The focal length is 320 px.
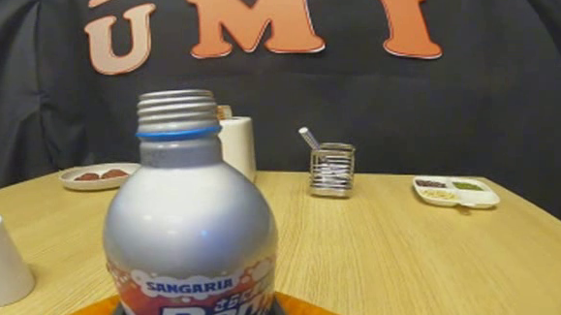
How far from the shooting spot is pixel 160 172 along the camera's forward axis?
9.6 cm

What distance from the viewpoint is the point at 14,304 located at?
17.3 cm

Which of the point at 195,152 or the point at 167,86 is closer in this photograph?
the point at 195,152

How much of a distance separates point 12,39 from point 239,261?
3.822 feet

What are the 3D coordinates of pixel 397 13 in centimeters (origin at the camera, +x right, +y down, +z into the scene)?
(33.9, -43.3, 72.1)

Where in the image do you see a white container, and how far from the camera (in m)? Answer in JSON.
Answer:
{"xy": [240, 146], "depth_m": 0.555}

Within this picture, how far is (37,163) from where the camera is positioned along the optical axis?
0.830 m

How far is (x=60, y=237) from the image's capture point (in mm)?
330

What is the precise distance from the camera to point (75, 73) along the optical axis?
879 millimetres

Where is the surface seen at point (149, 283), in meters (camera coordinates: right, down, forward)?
(-0.040, 0.046, 0.087)

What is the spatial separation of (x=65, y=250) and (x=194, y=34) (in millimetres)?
737

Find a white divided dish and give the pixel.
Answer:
(455, 191)

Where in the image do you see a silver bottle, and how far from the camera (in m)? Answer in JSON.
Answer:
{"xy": [190, 244], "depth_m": 0.087}

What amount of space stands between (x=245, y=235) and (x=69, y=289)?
0.241 meters

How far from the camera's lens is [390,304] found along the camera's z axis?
0.761 feet

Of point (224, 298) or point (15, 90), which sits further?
point (15, 90)

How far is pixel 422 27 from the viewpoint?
0.720 meters

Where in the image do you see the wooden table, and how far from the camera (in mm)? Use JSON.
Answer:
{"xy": [434, 272], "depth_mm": 275}

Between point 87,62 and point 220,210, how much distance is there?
1.064m

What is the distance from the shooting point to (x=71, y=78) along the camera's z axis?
0.865 m
